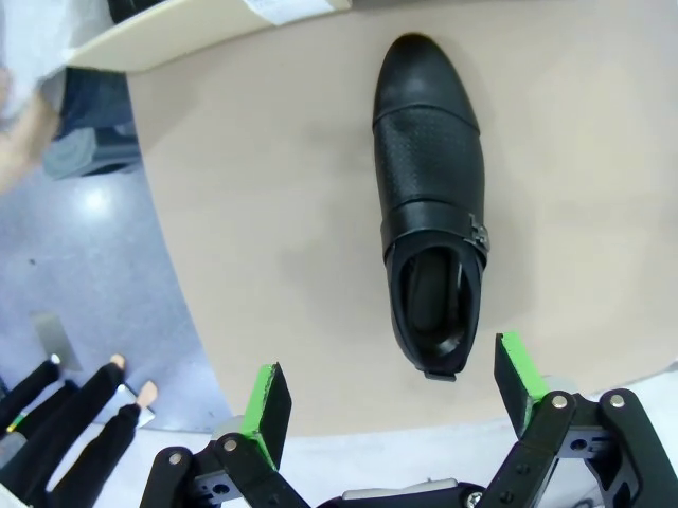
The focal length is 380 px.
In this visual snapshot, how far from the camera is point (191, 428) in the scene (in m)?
1.698

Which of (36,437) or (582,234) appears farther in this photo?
(36,437)

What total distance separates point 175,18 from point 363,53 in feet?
0.515

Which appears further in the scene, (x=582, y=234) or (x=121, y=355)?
(x=121, y=355)

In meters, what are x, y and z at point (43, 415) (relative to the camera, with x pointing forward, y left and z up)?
(1.487, 1.635, -0.768)

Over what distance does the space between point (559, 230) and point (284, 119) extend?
274 millimetres

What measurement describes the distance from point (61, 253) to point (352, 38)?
1747 millimetres

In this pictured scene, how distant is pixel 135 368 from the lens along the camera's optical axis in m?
1.606

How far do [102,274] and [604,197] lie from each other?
173.8cm

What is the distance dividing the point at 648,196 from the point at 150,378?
6.246 feet

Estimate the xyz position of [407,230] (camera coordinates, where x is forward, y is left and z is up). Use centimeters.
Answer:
(25.4, -4.0, 2.9)

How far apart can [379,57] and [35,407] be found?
2286 millimetres

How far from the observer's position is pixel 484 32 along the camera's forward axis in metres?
0.269

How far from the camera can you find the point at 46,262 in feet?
4.750

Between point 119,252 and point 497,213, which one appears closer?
point 497,213

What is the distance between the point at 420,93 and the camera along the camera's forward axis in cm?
26.6

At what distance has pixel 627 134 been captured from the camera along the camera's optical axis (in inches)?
11.10

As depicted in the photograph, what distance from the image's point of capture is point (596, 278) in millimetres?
338

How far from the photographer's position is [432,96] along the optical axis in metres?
0.266

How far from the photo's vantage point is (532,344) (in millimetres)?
370

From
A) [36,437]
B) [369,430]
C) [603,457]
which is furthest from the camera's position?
[36,437]

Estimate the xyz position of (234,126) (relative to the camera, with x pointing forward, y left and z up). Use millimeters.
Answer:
(319, 103, 133)

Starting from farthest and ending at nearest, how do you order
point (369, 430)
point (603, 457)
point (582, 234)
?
1. point (369, 430)
2. point (582, 234)
3. point (603, 457)
